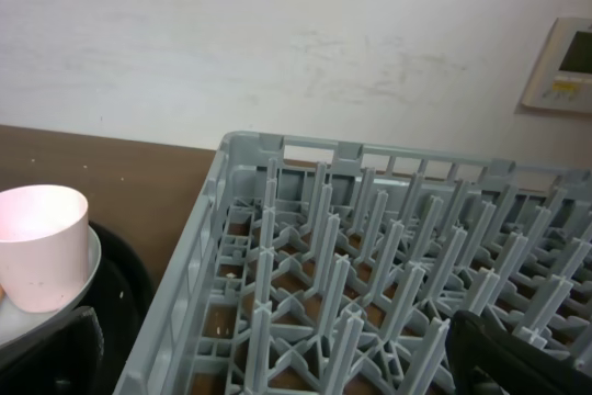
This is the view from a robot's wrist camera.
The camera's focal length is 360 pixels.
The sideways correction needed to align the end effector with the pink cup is 20 centimeters left.
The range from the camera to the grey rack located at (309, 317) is 30 centimeters.
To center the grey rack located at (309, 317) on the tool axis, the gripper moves 3 centimeters right and 15 centimeters down.
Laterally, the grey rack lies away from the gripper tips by 3 centimeters right.
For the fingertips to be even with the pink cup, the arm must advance 18 centimeters.
